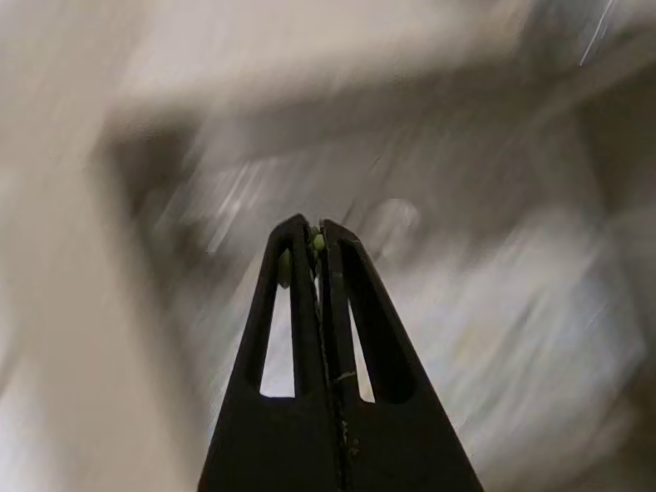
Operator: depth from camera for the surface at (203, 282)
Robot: 29.9 centimetres
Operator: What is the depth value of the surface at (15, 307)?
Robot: 24.9 centimetres
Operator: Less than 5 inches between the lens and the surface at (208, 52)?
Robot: no
